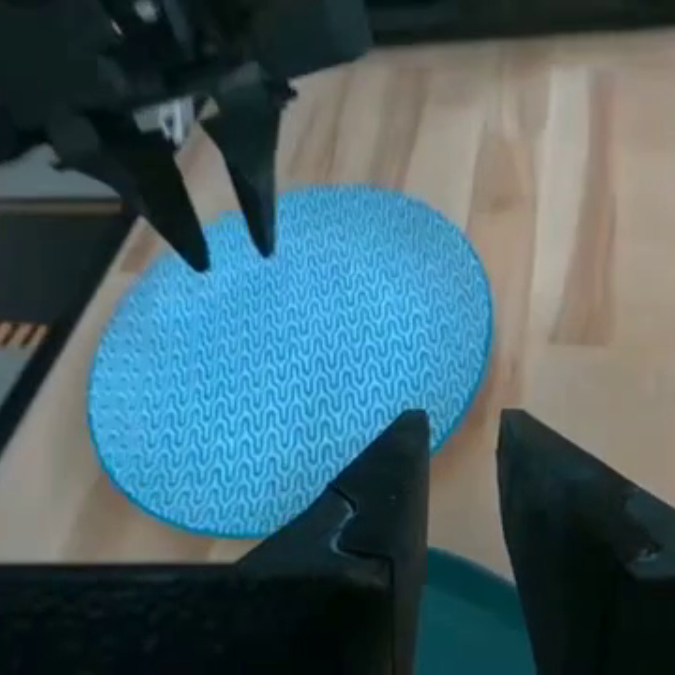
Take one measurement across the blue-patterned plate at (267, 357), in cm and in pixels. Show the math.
Actual size ≈ 21.0 cm
Edge pixels: (98, 449), (477, 260)
Apparent size = √((477 - 98)² + (449 - 260)²) = 424 px
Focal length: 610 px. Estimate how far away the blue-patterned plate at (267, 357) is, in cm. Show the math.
Distance from the camera = focal length · actual size / apparent size = 610 · 21.0 / 424 = 30.2 cm
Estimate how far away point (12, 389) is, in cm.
34.9
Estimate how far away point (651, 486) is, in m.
0.252
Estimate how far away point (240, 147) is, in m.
0.261
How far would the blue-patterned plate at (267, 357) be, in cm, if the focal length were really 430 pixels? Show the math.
Distance from the camera = focal length · actual size / apparent size = 430 · 21.0 / 424 = 21.3 cm
